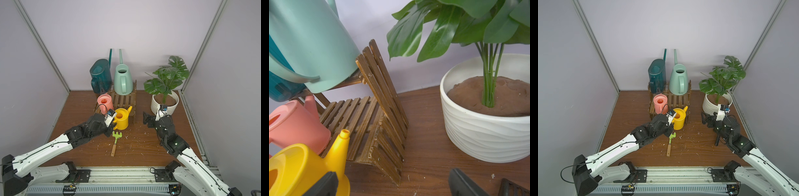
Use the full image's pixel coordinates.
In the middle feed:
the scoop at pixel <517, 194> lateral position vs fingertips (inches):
10 right
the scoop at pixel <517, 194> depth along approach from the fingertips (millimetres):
76
